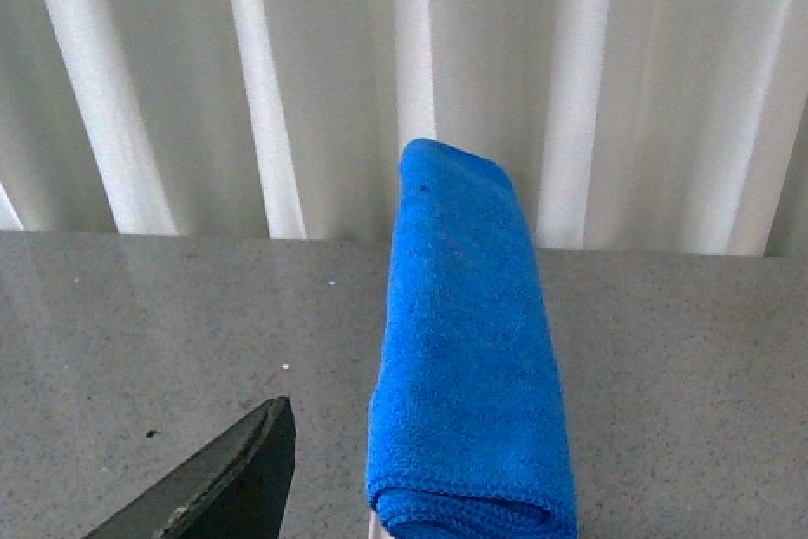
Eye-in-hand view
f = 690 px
left or right from the gripper to the towel at (467, 357) ... left
jaw tips to the towel at (467, 357) forward along the tool axis ... 0.206 m
